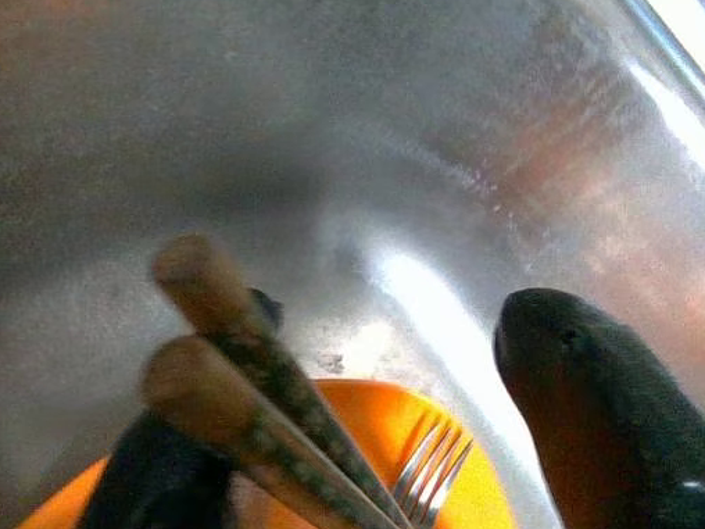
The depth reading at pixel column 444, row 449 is 20.4 centimetres.
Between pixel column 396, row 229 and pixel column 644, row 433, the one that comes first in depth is pixel column 644, row 433.
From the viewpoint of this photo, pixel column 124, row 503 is 5.8 centimetres away.
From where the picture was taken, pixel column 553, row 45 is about 22.2 centimetres away.
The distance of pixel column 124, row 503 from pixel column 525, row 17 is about 21.8 centimetres.
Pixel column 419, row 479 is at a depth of 19.5 centimetres.
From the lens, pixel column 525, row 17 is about 21.5 centimetres away.
